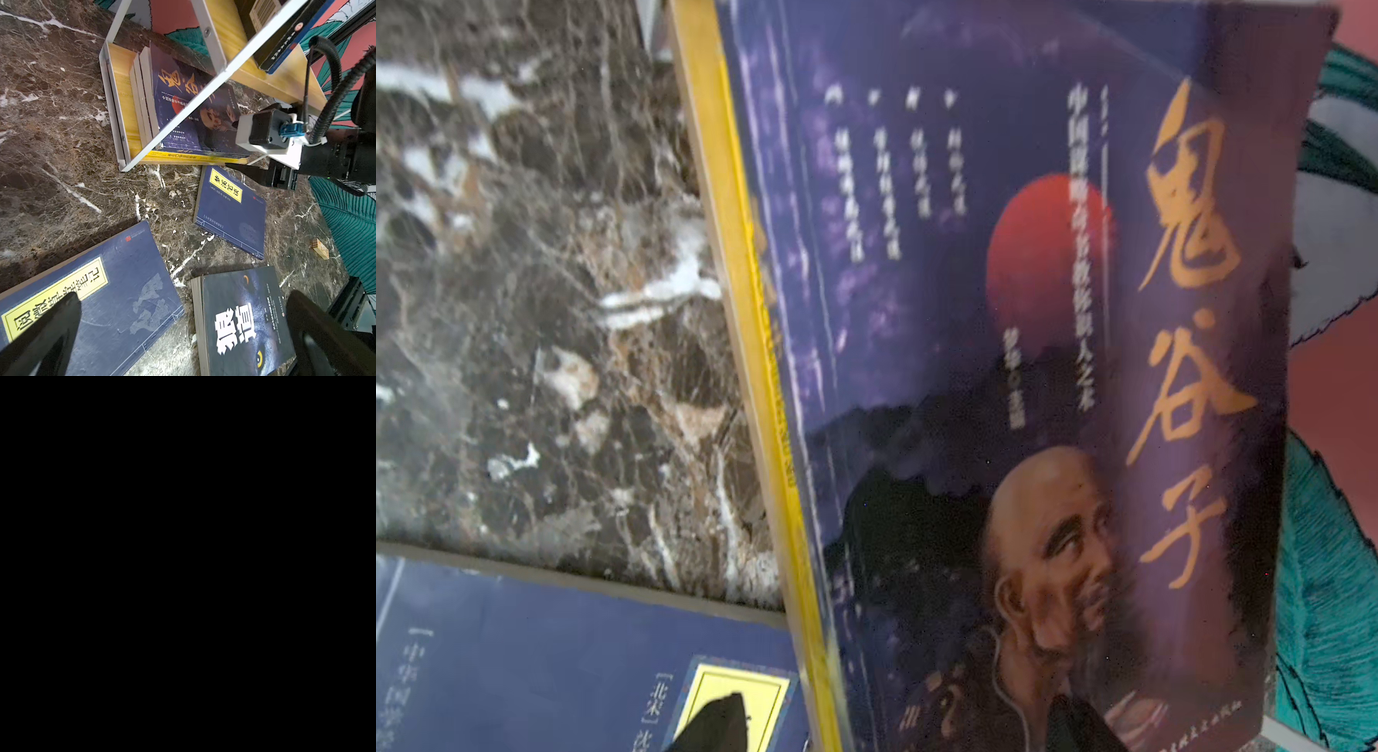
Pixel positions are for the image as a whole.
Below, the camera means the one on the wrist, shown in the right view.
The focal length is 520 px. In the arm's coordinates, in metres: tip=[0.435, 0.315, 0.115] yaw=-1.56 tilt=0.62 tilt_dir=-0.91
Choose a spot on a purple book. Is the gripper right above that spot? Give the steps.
Purple book: at (1000, 272)
Where the gripper would land: (837, 672)
Error right in the image ≈ 0.036 m
Error up in the image ≈ 0.081 m
Image right, in the arm's axes = (cos(yaw), sin(yaw)) = (cos(-1.56), sin(-1.56)) = (0.011, -1.000)
Image up, in the arm's axes = (-sin(yaw), cos(yaw)) = (1.000, 0.011)
Move = error right × image right + error up × image up = 0.036 × (0.011, -1.000) + 0.081 × (1.000, 0.011) = (0.081, -0.035) m
Goal = tip + move = (0.435, 0.315) + (0.081, -0.035) = (0.516, 0.280) m
Distance to move = √(0.081² + (-0.035)²) = 0.088 m
Lined up (within 0.02 m)? 0.088 ≥ 0.02, so no
